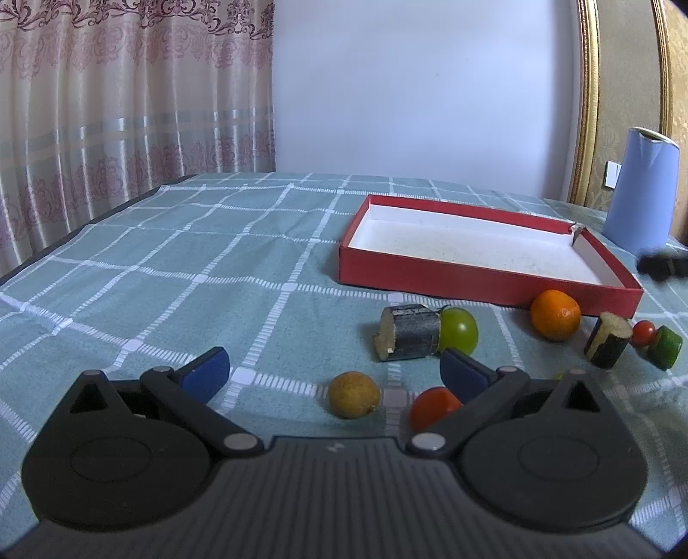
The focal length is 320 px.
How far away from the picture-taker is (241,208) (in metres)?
0.460

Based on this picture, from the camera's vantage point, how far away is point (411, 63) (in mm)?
964

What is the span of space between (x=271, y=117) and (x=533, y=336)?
134.4 cm

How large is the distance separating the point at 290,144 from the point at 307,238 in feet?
3.500

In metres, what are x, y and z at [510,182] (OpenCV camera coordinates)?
(0.636, -0.324, 1.016)

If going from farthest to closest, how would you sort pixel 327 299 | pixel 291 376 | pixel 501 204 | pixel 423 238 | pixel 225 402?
pixel 501 204 > pixel 423 238 > pixel 327 299 > pixel 291 376 > pixel 225 402

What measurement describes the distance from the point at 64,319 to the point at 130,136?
800 millimetres

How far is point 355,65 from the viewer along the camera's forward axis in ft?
3.420

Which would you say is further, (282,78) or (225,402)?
(282,78)

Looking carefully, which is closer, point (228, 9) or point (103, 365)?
point (103, 365)

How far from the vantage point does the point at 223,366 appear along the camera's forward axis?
126 mm

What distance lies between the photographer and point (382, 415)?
160 mm

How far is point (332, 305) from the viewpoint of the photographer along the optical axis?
25.1cm

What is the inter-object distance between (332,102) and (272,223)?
0.961 meters

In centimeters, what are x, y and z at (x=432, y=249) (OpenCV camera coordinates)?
(10.8, -2.5, 34.6)

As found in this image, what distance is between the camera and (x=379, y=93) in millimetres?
1063

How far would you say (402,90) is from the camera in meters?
1.027

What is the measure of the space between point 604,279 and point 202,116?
46.68 inches

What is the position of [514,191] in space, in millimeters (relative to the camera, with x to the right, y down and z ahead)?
(654, -296, 1022)

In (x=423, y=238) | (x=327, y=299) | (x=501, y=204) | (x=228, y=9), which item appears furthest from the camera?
(x=228, y=9)

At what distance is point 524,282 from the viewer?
23.0 cm

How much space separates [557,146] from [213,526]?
1.268m

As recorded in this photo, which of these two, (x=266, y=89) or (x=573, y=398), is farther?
(x=266, y=89)
